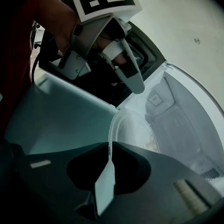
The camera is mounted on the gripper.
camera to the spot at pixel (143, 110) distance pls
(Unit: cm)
30.9cm

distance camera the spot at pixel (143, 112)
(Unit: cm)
31.5cm

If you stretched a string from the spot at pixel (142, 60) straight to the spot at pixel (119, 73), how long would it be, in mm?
120mm

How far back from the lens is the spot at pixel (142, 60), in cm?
14.3cm

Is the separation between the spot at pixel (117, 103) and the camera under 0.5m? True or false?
true

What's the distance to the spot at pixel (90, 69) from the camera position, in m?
0.095m

